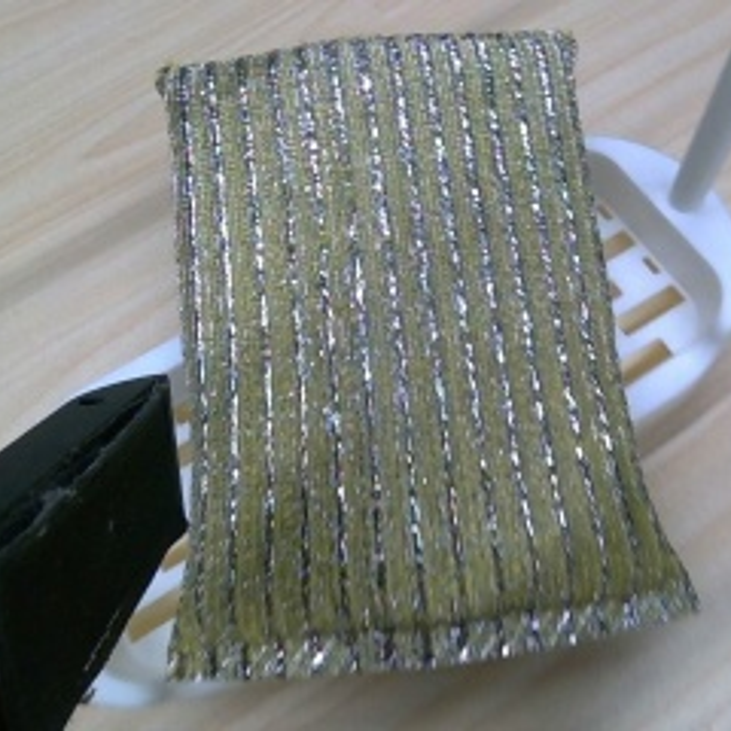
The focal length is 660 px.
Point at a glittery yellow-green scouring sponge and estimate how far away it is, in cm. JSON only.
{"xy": [424, 531], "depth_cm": 11.6}
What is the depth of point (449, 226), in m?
0.132
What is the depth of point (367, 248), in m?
0.130
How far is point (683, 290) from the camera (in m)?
0.150
